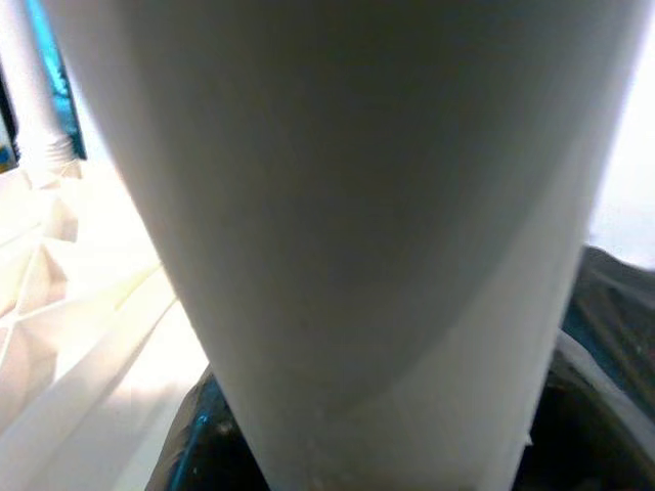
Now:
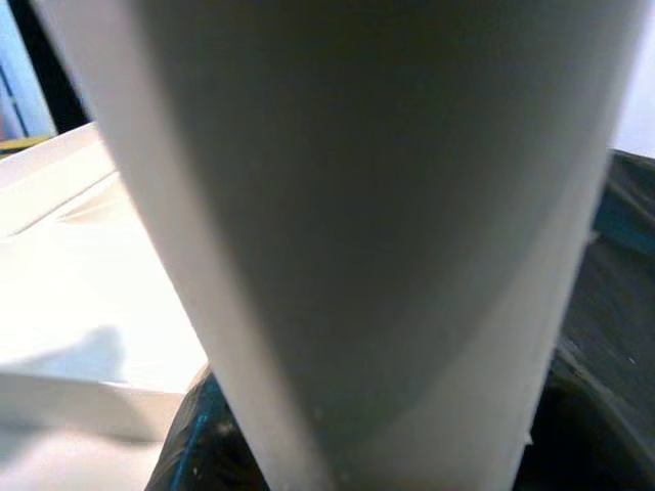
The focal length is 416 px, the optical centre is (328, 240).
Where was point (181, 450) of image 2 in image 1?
on the gripper
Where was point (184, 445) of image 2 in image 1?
on the gripper
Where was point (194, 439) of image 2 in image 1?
on the gripper
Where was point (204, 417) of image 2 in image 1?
on the gripper
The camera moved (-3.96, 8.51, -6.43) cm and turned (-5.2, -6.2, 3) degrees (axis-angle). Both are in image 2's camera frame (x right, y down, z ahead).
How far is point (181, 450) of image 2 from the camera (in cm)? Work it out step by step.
Match in image 1: it moves with the camera, so can't triangulate
Depth by eye ~ 6.1 cm
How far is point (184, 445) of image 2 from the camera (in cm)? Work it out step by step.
Match in image 1: it moves with the camera, so can't triangulate
Depth by eye ~ 6.1 cm
